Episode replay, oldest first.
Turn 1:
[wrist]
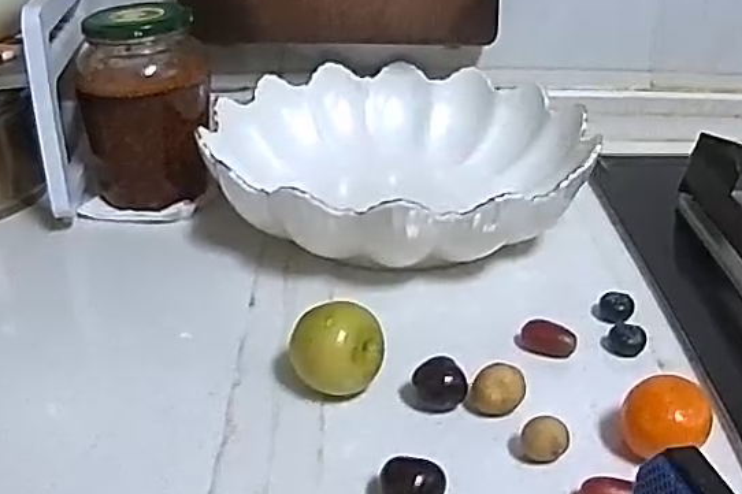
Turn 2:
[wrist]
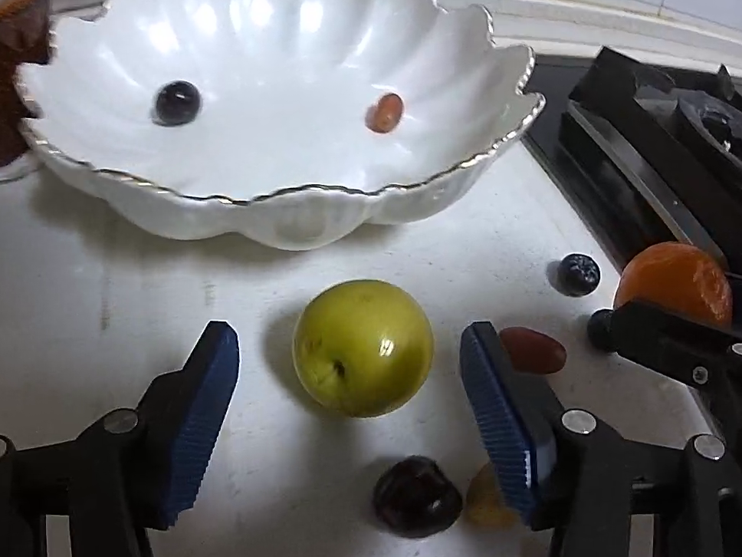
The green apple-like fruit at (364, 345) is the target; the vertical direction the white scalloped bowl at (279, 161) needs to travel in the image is down.
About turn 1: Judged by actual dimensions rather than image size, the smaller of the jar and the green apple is the green apple.
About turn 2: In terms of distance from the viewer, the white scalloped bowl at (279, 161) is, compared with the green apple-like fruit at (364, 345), farther.
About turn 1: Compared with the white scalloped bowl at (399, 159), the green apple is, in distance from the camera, closer.
